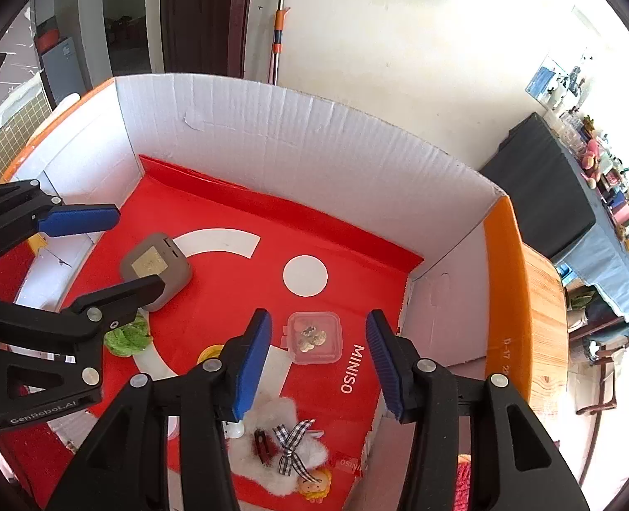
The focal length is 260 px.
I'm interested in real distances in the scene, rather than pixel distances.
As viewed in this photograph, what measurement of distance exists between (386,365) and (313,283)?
104 mm

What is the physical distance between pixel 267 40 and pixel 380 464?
1.359m

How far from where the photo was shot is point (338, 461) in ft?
0.400

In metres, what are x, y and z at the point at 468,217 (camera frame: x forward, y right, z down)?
(0.130, 0.091, -0.022)

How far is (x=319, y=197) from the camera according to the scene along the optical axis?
0.544 feet

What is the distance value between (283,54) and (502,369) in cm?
130.0

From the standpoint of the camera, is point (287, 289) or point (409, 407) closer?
point (409, 407)

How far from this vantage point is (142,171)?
0.625 feet

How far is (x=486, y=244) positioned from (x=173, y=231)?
0.215 metres

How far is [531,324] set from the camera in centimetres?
6.8

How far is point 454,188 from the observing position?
0.121 m

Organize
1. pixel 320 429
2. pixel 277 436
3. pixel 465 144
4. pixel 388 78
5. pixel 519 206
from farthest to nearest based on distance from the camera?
pixel 465 144 → pixel 388 78 → pixel 519 206 → pixel 320 429 → pixel 277 436

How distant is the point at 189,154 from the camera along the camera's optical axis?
0.166m

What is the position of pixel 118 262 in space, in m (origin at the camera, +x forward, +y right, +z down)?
(0.160, -0.155, 0.006)

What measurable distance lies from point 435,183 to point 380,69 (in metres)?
1.086

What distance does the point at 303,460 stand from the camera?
0.324 ft

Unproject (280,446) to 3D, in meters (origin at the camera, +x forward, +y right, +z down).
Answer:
(0.104, -0.018, 0.099)

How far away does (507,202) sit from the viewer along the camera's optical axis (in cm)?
10.4

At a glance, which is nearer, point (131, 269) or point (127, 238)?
point (131, 269)

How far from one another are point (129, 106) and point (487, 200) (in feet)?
0.829

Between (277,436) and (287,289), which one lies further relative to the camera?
(287,289)

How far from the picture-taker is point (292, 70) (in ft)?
3.196

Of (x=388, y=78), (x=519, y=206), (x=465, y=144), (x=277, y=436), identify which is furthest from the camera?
(x=465, y=144)
